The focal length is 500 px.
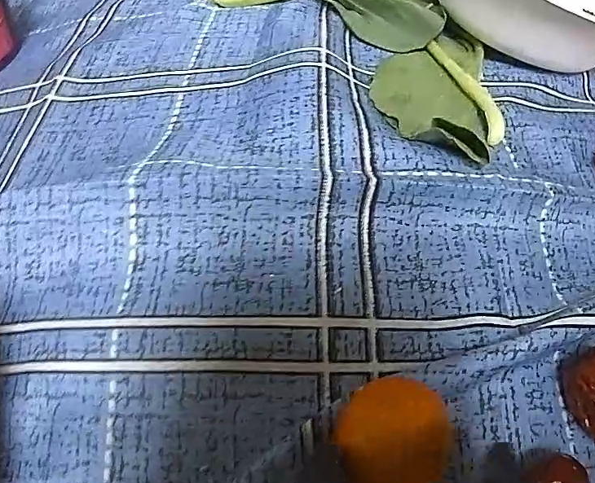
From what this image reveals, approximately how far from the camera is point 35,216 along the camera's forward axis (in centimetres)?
17.1

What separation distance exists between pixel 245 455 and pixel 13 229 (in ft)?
0.399

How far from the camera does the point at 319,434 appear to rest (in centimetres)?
13.7

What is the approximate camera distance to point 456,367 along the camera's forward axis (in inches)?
5.80

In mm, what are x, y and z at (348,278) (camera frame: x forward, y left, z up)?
(168, -17, -13)

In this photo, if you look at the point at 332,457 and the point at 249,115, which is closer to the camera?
the point at 332,457

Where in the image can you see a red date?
[556,482]

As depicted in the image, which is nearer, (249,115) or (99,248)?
(99,248)

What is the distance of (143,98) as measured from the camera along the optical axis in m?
0.230

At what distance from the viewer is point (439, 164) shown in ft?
0.616

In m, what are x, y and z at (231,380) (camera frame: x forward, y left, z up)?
(0.148, 0.021, -0.041)

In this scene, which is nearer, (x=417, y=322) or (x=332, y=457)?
(x=332, y=457)

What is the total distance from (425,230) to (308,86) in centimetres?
8.8

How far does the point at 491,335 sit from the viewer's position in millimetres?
154

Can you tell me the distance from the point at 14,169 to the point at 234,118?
104 millimetres

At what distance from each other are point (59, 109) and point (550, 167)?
238 mm

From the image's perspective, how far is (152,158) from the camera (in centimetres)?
19.8

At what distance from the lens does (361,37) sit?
25.5 centimetres
